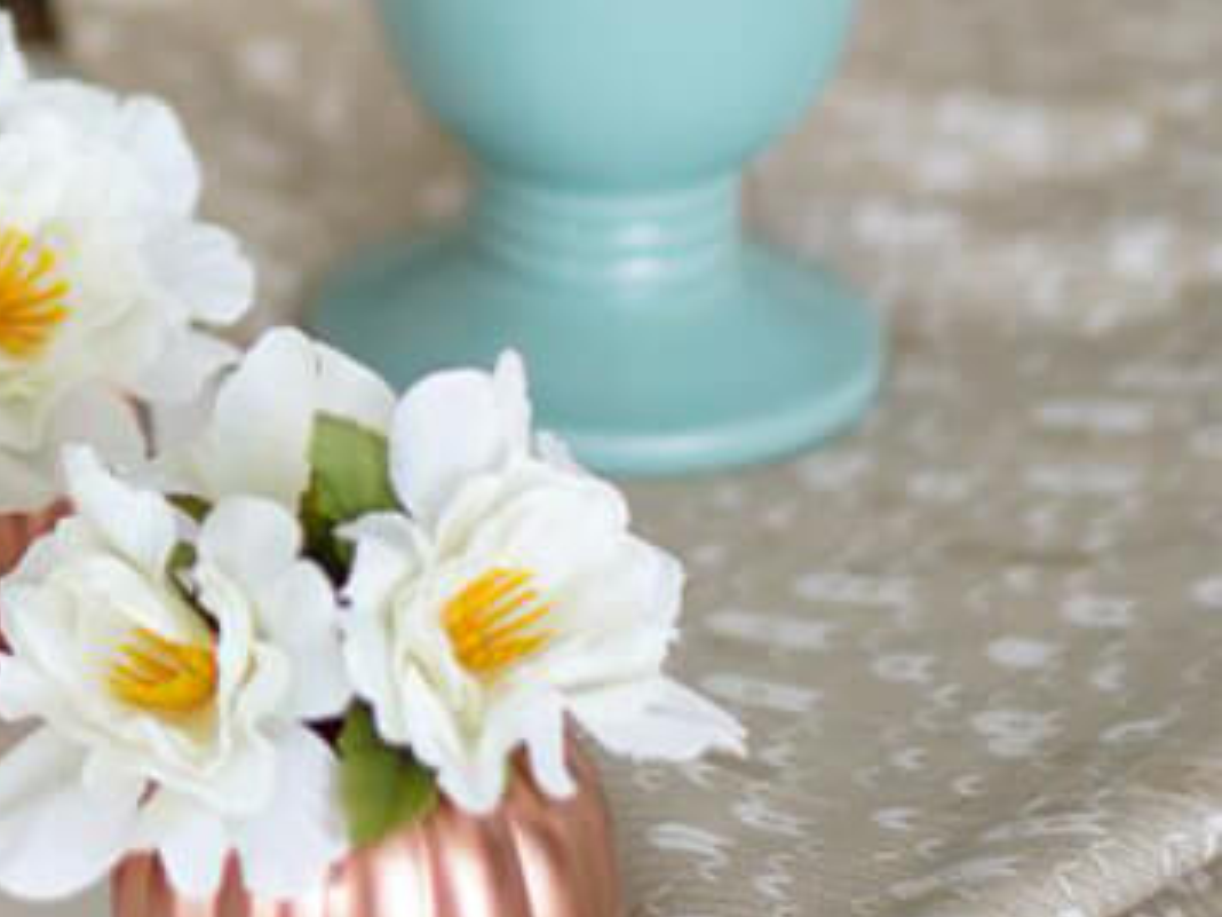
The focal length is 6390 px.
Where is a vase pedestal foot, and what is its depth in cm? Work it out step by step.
Position in the image: (623, 327)
Edges: (320, 286), (877, 376)
Apparent span = sqrt((877 - 320)^2 + (376 - 286)^2) = 564 px
Actual span: about 8.9 cm
Distance = focal length * actual span / apparent span = 6390 * 8.9 / 564 = 100.8 cm
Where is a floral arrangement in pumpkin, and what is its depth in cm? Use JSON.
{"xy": [317, 633], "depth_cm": 79.6}
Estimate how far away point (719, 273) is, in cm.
101.2
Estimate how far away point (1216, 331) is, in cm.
103.2
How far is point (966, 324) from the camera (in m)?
1.043
